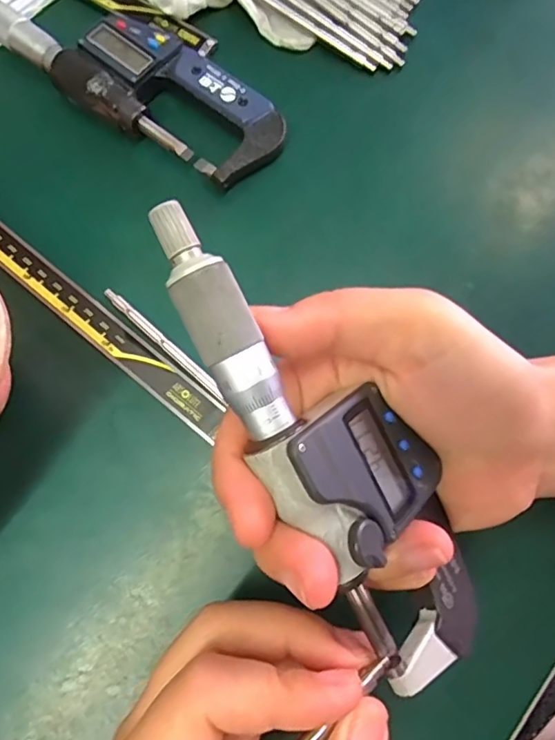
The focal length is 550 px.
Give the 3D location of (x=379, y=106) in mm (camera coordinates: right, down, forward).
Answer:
(54, -140, 291)

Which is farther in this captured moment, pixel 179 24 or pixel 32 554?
pixel 179 24

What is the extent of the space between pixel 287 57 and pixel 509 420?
0.233 metres

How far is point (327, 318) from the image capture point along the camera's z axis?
15.7cm

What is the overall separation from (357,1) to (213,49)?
0.268 ft

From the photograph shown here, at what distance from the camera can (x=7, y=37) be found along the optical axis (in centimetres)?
27.6

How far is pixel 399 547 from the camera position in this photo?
157 millimetres

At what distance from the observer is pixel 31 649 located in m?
0.232

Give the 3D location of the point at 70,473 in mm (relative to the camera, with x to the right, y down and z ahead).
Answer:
(-91, 45, 241)

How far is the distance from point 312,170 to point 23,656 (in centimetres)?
26.4

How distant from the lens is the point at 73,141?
0.285m

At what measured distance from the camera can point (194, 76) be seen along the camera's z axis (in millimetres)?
274

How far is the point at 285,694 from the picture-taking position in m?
0.143

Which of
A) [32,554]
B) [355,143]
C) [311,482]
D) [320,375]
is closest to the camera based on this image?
[311,482]

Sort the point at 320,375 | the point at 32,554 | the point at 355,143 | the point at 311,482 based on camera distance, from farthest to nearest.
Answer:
the point at 355,143 > the point at 32,554 > the point at 320,375 > the point at 311,482

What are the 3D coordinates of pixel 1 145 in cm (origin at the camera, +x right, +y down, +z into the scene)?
(-14.3, -11.6, 28.2)

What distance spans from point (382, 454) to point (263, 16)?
25.0 cm

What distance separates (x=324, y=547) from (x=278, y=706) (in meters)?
0.042

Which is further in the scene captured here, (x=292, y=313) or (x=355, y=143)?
(x=355, y=143)

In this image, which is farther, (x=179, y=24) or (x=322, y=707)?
(x=179, y=24)

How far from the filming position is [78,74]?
26.8 cm

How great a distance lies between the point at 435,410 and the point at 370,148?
0.598 ft

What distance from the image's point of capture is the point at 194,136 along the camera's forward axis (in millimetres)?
288
